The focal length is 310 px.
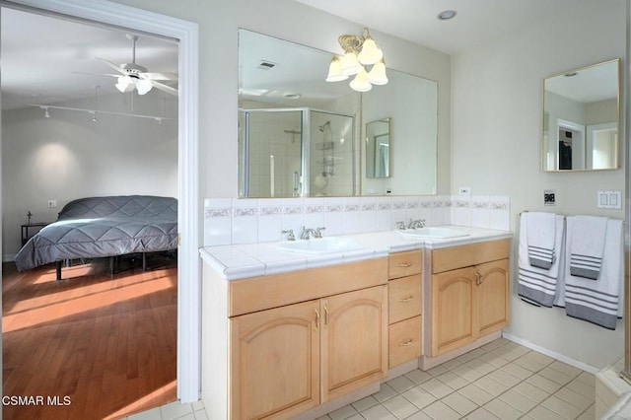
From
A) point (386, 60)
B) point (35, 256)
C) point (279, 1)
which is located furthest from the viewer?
point (35, 256)

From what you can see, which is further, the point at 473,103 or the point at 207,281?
the point at 473,103

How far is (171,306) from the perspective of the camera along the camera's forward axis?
10.3ft

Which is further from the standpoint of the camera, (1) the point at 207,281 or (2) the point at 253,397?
(1) the point at 207,281

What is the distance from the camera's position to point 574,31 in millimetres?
2061

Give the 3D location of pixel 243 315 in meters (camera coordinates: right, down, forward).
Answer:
(-0.31, 0.44, 1.30)

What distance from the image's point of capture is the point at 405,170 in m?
2.64

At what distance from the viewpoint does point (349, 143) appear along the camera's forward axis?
2.34 m

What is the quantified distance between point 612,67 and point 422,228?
154cm

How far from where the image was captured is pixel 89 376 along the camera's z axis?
6.29 feet

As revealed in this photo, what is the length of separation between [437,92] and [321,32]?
1.24m

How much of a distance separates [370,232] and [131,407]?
5.98ft

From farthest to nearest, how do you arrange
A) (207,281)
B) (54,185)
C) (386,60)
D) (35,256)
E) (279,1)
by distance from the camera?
(54,185) > (35,256) > (386,60) > (279,1) > (207,281)

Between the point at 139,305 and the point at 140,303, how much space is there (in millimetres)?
57

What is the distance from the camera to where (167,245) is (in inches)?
165

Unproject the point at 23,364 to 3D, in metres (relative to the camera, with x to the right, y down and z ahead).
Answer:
(-1.94, 1.02, 2.03)

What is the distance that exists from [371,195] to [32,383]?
2.48 meters

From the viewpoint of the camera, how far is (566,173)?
2102 millimetres

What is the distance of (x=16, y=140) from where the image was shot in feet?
14.9

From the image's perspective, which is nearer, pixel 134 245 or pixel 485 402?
pixel 485 402

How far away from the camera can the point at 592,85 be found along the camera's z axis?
1972 mm

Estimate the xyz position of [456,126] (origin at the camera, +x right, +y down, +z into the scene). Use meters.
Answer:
(1.30, -0.76, 2.81)

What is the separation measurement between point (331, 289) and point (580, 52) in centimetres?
227
